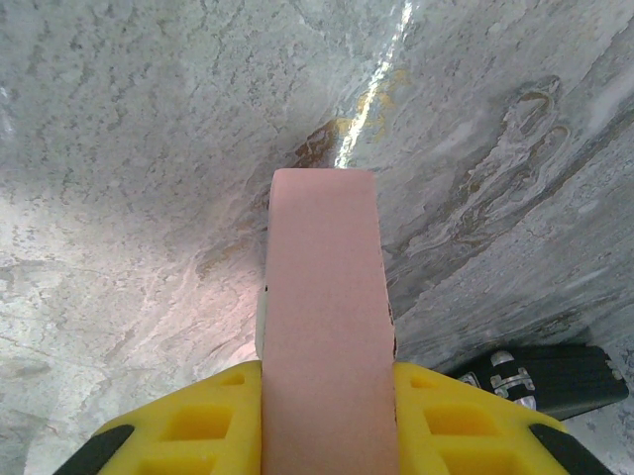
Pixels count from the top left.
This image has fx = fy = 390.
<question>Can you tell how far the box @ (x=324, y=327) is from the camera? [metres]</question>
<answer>Depth: 0.086m.</answer>
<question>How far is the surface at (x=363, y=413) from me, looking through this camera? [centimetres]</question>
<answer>Close to 7.8cm.</answer>
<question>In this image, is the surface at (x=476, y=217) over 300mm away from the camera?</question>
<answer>no</answer>
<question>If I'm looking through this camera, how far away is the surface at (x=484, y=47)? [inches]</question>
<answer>The camera is 4.6in from the surface at (x=484, y=47).</answer>
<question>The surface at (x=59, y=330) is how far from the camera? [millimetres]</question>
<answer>About 191mm.</answer>
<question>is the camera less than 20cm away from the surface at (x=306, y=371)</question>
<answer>yes</answer>
